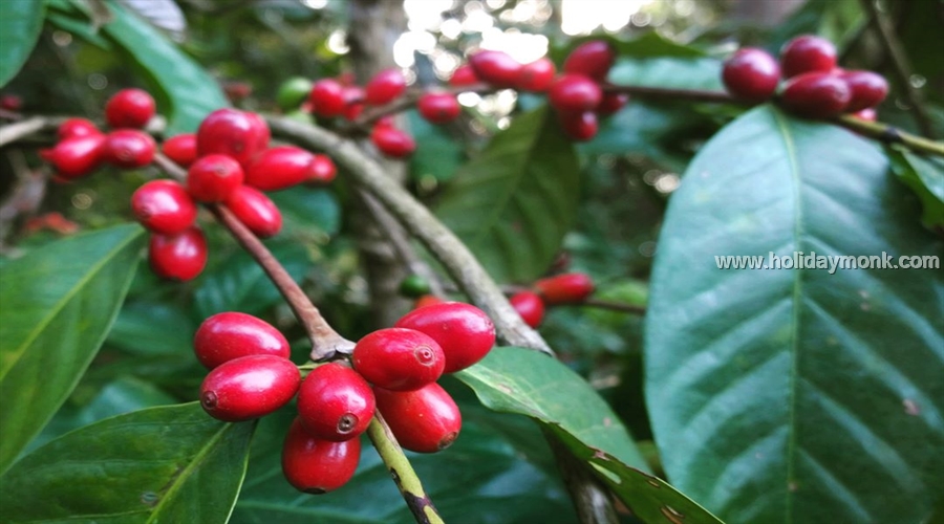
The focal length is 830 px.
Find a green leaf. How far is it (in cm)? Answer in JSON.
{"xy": [550, 399], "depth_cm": 14.4}
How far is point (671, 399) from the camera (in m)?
0.158
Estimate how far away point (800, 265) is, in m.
0.174
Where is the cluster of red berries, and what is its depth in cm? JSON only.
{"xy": [343, 386], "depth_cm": 11.7}
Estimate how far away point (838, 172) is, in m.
0.191
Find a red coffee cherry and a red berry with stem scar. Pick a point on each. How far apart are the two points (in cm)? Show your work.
Red coffee cherry: pixel (454, 331), depth: about 12.5 cm
Red berry with stem scar: pixel (237, 339), depth: about 13.1 cm
Gap in the image plane: about 3.4 cm
Depth gap = 13.1 - 12.5 = 0.6 cm
Total distance = sqrt(gap in the image plane^2 + depth gap^2) = sqrt(3.4^2 + 0.6^2) = 3.5 cm
